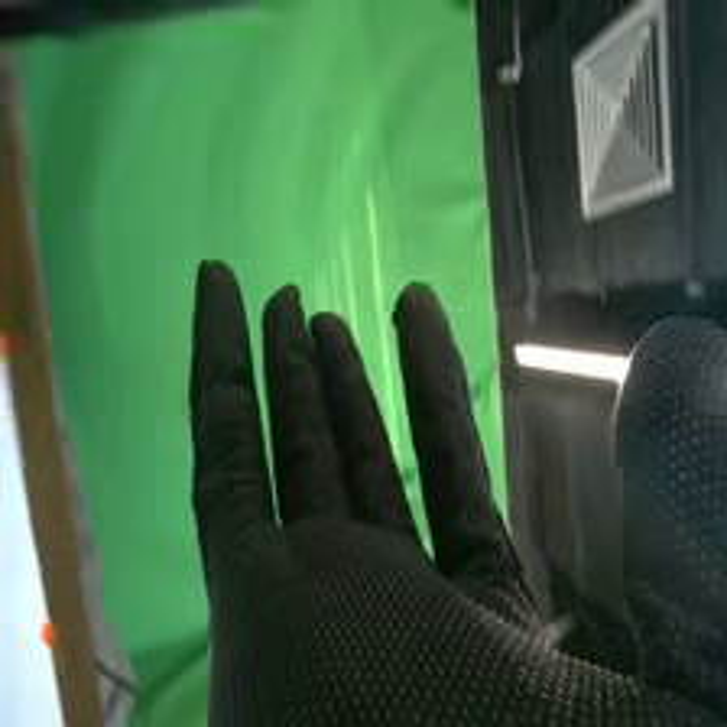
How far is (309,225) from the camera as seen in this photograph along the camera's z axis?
4.381 ft

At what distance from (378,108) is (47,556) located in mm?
1246

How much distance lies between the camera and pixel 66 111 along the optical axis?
113.5cm

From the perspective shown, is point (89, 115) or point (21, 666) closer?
point (21, 666)

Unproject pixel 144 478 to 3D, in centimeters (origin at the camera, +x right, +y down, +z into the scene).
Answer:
(-74.5, 22.2, 121.9)

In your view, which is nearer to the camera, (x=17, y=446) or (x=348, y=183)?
(x=17, y=446)

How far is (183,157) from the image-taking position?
3.975 ft

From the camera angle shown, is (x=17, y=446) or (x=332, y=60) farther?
(x=332, y=60)

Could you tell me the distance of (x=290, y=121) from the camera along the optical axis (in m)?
1.284

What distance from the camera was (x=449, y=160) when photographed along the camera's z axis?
141.8 centimetres

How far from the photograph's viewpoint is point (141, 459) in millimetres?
1219

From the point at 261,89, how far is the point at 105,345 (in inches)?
27.89

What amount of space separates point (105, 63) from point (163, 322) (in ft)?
1.582

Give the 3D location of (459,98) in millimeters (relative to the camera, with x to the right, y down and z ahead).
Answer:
(360, -576, 1429)

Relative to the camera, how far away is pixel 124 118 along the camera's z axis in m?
1.169

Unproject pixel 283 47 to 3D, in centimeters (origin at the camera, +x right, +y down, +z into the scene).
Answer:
(-28.3, -60.1, 124.1)

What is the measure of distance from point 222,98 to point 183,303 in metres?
0.409

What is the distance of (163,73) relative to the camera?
117.5cm

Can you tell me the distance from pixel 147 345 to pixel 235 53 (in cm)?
62.3

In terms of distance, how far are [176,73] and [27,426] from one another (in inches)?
41.20

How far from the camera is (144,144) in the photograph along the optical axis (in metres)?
1.187
